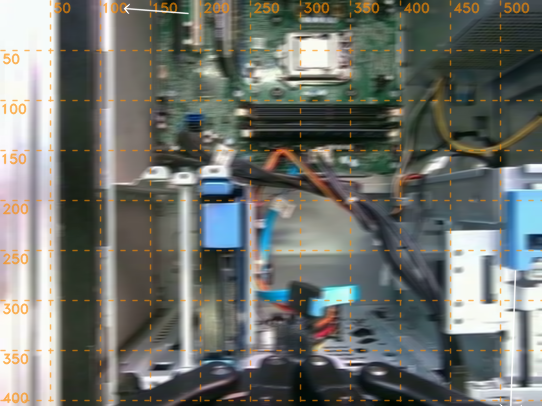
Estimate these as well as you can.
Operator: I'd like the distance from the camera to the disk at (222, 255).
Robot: 8 inches
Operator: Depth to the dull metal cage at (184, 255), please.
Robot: 8 inches
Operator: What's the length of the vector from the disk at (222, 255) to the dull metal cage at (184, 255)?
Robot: 1 inch
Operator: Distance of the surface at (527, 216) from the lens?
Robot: 7 inches
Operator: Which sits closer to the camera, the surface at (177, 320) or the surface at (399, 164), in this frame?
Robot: the surface at (177, 320)
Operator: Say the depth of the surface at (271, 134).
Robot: 13 inches
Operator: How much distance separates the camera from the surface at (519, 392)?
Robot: 8 inches
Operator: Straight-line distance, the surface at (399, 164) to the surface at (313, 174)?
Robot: 4 inches
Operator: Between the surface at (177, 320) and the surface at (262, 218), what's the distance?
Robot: 5 inches
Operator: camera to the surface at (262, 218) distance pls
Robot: 11 inches
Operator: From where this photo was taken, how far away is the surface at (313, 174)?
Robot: 11 inches
